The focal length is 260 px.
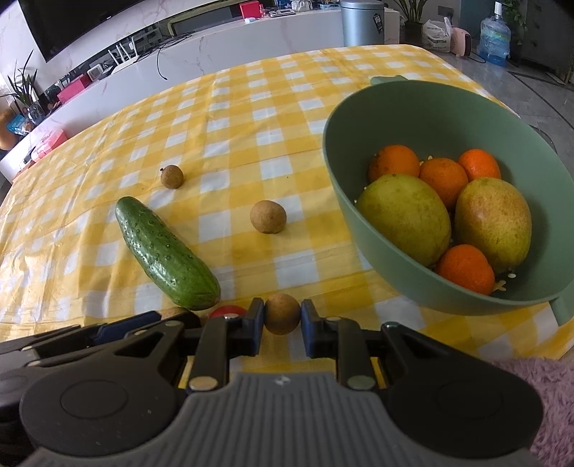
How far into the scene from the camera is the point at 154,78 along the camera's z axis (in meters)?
1.303

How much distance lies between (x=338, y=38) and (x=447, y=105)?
1578 millimetres

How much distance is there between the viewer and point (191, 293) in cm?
16.4

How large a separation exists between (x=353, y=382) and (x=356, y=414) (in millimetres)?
12

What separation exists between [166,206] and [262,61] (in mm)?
372

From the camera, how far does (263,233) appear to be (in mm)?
217

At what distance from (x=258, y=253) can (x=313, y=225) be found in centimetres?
4.9

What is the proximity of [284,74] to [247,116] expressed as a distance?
14.0 centimetres

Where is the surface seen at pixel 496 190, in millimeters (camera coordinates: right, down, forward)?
(140, -33, 133)

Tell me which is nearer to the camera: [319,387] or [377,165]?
[319,387]

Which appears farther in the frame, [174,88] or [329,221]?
[174,88]

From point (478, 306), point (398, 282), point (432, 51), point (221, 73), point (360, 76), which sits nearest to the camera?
point (478, 306)

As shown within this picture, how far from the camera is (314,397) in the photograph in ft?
0.171

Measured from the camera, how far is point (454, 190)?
0.172 meters

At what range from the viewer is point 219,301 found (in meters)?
0.191

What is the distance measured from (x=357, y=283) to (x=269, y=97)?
0.293 m

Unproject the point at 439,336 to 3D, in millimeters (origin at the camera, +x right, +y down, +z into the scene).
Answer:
(105, 64, 151)

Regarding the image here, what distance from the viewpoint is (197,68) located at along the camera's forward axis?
1.334m

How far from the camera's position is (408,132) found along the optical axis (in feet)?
0.682

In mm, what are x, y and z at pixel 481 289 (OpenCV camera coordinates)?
(118, 29, 126)

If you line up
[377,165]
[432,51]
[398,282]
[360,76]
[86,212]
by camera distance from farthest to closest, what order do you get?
[432,51], [360,76], [86,212], [377,165], [398,282]

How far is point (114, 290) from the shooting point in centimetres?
21.1

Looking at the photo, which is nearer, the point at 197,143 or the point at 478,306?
the point at 478,306
